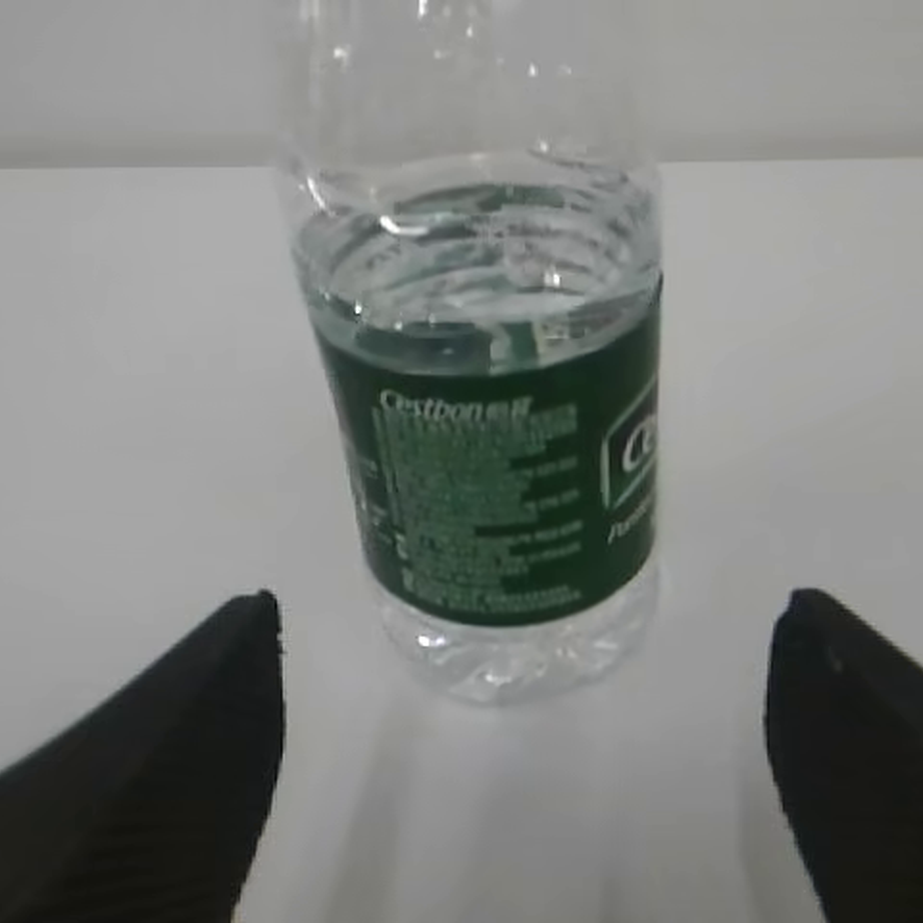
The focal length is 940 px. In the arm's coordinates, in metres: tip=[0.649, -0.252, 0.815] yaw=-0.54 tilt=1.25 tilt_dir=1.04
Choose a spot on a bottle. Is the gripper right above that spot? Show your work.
Bottle: pixel (525, 399)
Going straight down, the gripper lands at: (530, 842)
Gap right in the image ≈ 0.002 m
Gap up in the image ≈ 0.035 m
Image right, in the arm's axes = (cos(yaw), sin(yaw)) = (cos(-0.54), sin(-0.54)) = (0.858, -0.514)
Image up, in the arm's axes = (-sin(yaw), cos(yaw)) = (0.514, 0.858)
Move = gap right * image right + gap up * image up = 0.002 * (0.858, -0.514) + 0.035 * (0.514, 0.858) = (0.020, 0.029) m
Goal = tip + move = (0.649, -0.252) + (0.020, 0.029) = (0.669, -0.223) m
Distance to move = sqrt(0.020^2 + 0.029^2) = 0.035 m
Lined up (within 0.02 m)? 0.035 >= 0.02, so no
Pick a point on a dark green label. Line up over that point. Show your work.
Dark green label: pixel (504, 489)
Going straight down, the gripper lands at: (530, 842)
Gap right in the image ≈ -0.002 m
Gap up in the image ≈ 0.032 m
Image right, in the arm's axes = (cos(yaw), sin(yaw)) = (cos(-0.54), sin(-0.54)) = (0.858, -0.514)
Image up, in the arm's axes = (-sin(yaw), cos(yaw)) = (0.514, 0.858)
Move = gap right * image right + gap up * image up = -0.002 * (0.858, -0.514) + 0.032 * (0.514, 0.858) = (0.015, 0.028) m
Goal = tip + move = (0.649, -0.252) + (0.015, 0.028) = (0.664, -0.224) m
Distance to move = sqrt(0.015^2 + 0.028^2) = 0.032 m
Lined up before the move (within 0.02 m)? 0.032 >= 0.02, so no
